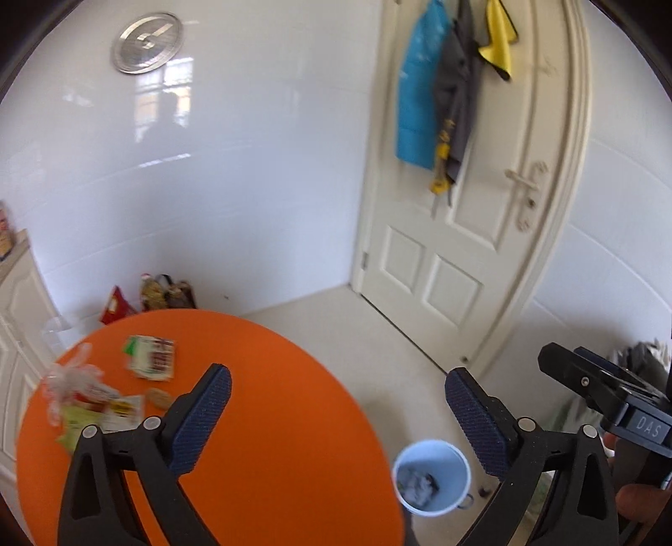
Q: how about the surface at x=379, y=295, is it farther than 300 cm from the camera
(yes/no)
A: No.
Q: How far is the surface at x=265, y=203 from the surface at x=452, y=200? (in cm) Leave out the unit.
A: 84.8
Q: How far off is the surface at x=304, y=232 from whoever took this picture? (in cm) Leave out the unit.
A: 133.0
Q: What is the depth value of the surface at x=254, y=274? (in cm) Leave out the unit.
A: 132.1
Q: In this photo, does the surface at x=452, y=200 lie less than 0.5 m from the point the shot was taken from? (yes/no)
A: No.
